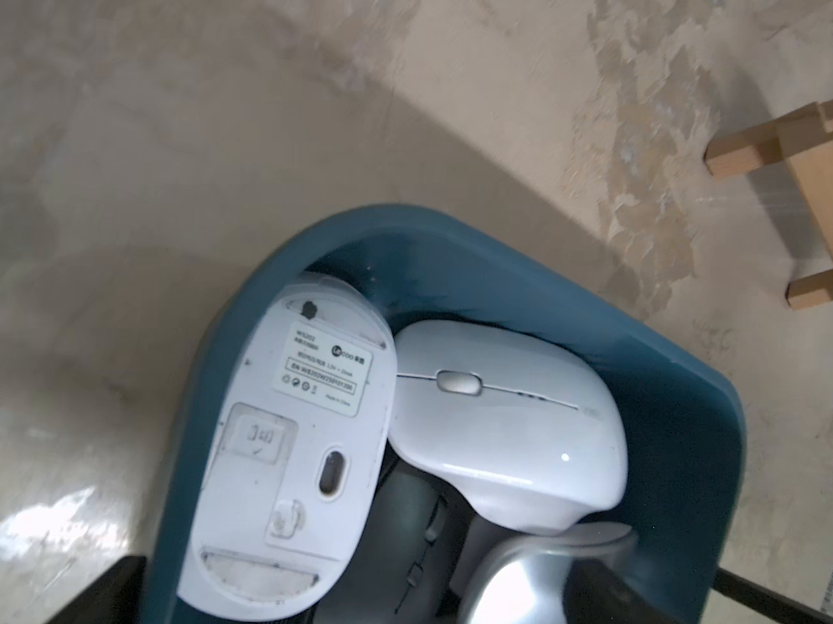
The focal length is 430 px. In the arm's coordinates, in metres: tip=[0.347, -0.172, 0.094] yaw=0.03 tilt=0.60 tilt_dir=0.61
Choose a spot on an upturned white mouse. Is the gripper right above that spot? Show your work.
Upturned white mouse: at (295, 452)
Where the gripper would land: (316, 517)
Error right in the picture ≈ -0.004 m
Error up in the picture ≈ 0.017 m
Picture right, in the arm's axes = (cos(yaw), sin(yaw)) = (cos(0.03), sin(0.03)) = (1.000, 0.030)
Picture up, in the arm's axes = (-sin(yaw), cos(yaw)) = (-0.030, 1.000)
Move = error right × picture right + error up × picture up = -0.004 × (1.000, 0.030) + 0.017 × (-0.030, 1.000) = (-0.005, 0.017) m
Goal = tip + move = (0.347, -0.172) + (-0.005, 0.017) = (0.342, -0.155) m
Distance to move = √((-0.005)² + 0.017²) = 0.018 m
Lined up (within 0.02 m)? 0.018 < 0.02, so yes
